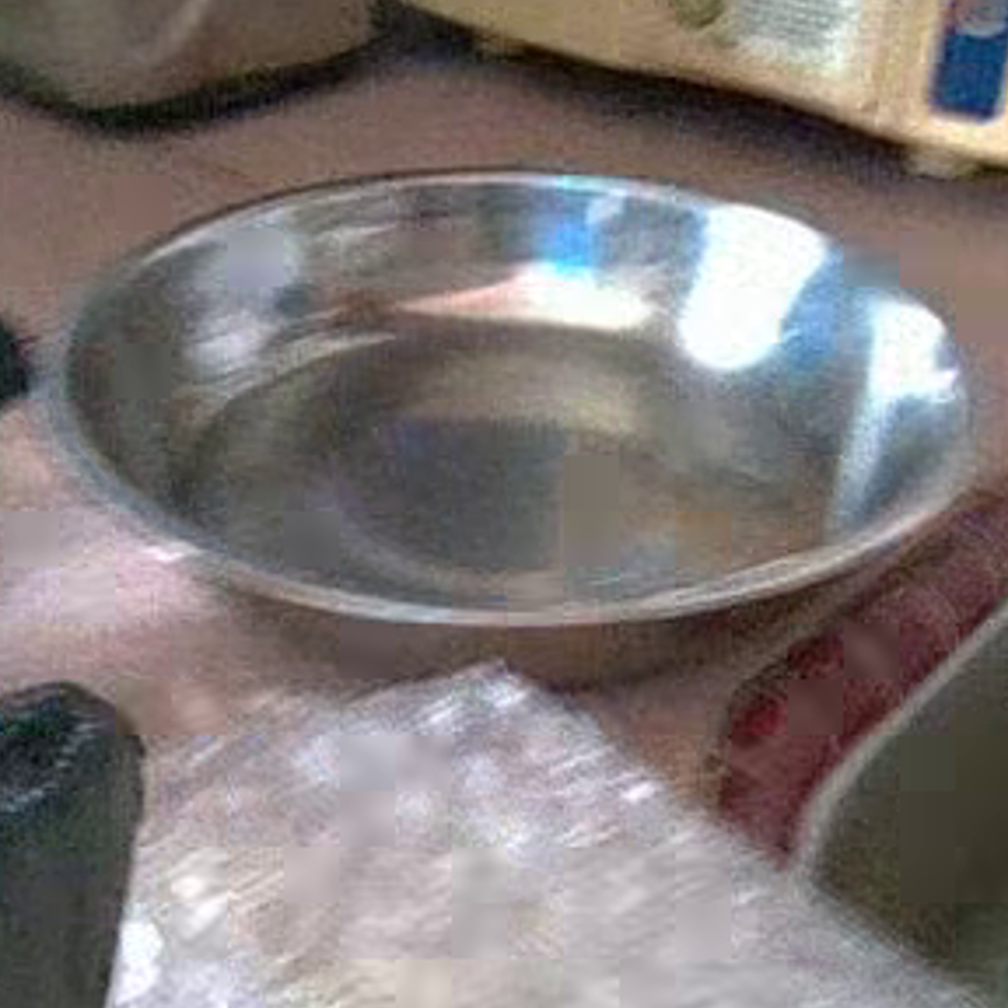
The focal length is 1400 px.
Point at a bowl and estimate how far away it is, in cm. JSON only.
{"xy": [505, 386], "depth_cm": 27.9}
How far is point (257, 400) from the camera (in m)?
0.281
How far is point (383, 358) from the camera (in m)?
0.286
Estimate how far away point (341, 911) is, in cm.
14.0
